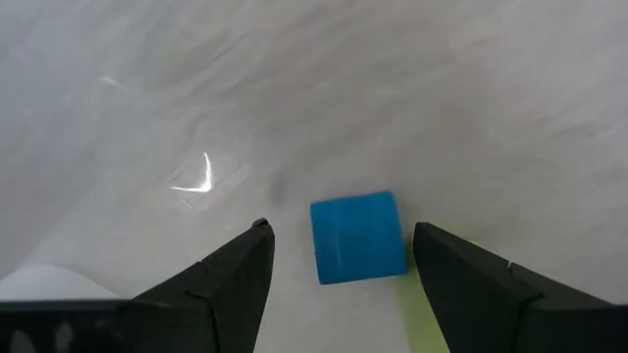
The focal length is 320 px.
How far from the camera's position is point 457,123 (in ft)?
0.340

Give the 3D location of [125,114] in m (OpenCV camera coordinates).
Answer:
(-0.062, -0.021, 0.102)

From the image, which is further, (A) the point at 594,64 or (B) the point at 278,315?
(B) the point at 278,315

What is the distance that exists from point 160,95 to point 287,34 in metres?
0.044

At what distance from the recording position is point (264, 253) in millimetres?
92

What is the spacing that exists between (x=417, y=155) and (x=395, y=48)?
36 mm

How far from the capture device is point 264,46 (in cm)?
9.2

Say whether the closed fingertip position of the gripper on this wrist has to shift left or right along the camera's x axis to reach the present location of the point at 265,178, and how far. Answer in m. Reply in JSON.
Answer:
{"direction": "left", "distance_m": 0.028}

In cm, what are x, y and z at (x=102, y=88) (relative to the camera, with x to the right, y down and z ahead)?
(-6.7, -2.8, 9.8)

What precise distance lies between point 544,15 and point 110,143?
0.139 meters

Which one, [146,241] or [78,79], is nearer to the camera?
[78,79]

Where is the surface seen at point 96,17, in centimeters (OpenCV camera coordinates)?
(-6.2, -4.6, 8.8)

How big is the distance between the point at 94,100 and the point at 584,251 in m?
0.192

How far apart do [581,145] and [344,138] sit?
81 mm

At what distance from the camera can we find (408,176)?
0.372ft

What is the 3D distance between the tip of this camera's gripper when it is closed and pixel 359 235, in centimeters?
0.5

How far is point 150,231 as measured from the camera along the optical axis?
0.411 feet

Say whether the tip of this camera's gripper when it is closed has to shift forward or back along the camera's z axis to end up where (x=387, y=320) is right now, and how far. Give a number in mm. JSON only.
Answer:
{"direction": "forward", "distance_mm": 42}

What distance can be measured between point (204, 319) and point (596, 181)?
13.7cm

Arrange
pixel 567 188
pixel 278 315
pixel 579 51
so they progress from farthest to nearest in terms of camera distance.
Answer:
pixel 278 315 > pixel 567 188 > pixel 579 51

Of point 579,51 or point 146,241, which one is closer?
point 579,51

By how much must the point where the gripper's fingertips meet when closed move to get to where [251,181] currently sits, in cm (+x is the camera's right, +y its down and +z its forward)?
(-3.3, -1.8, 0.5)

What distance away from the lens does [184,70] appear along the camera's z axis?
9.5cm

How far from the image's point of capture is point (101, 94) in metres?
0.099

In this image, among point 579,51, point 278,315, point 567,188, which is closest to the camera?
point 579,51

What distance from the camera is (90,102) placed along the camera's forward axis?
0.100 meters

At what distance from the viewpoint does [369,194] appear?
0.114 metres
